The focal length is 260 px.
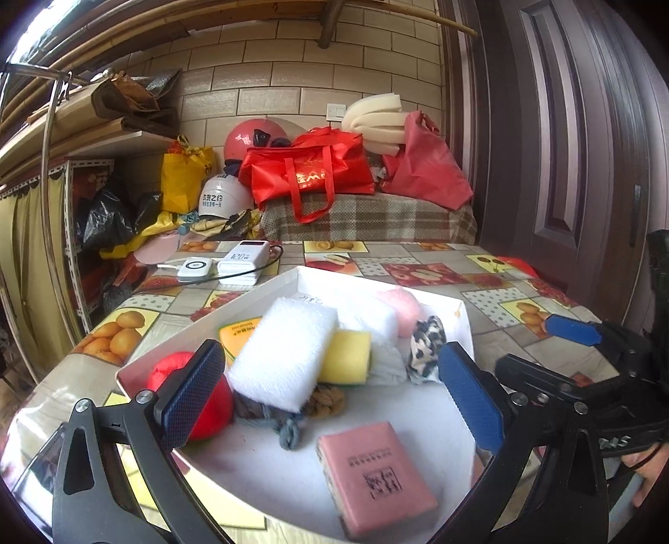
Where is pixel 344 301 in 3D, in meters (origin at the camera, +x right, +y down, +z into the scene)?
(0.019, 0.037, 0.361)

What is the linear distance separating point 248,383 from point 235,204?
794mm

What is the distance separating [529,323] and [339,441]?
14.56 inches

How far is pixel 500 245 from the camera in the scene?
0.851m

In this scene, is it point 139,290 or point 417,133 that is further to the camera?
point 417,133

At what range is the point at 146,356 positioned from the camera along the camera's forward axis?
171 mm

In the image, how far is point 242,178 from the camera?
2.548ft

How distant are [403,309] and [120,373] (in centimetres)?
28.4

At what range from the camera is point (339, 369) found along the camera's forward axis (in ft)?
0.583

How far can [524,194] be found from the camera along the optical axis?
2.477 ft

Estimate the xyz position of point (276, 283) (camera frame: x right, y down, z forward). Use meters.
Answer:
(-0.075, 0.012, 0.349)

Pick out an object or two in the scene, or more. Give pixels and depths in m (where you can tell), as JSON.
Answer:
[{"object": "pink fluffy ball", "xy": [402, 306], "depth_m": 0.282}, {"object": "yellow sponge", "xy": [347, 356], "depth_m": 0.181}, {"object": "red plush ball", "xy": [167, 373]}, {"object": "shallow white tray", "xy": [138, 368], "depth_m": 0.161}, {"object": "white foam block", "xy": [284, 356], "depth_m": 0.162}, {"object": "pink packet", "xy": [372, 477], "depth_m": 0.109}]

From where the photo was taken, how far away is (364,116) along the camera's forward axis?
2.474 feet

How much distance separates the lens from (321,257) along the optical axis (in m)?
0.574

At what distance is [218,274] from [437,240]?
0.655 metres

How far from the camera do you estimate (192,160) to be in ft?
2.484

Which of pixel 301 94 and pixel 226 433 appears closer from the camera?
pixel 226 433

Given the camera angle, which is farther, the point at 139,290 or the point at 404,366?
the point at 139,290
